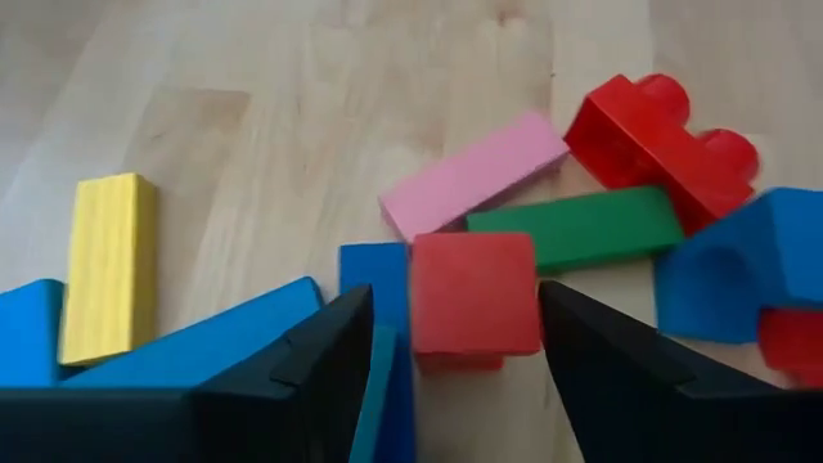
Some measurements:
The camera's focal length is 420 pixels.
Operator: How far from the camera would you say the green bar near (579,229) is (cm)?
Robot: Somewhere near 15.0 cm.
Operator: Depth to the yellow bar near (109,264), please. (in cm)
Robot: Maybe 15.2 cm.
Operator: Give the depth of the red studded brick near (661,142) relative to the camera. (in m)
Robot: The camera is 0.144 m from the red studded brick near (661,142).
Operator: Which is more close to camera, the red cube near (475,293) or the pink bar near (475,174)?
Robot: Looks like the red cube.
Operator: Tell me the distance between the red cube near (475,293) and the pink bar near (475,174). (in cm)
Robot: Looks like 7.5 cm.
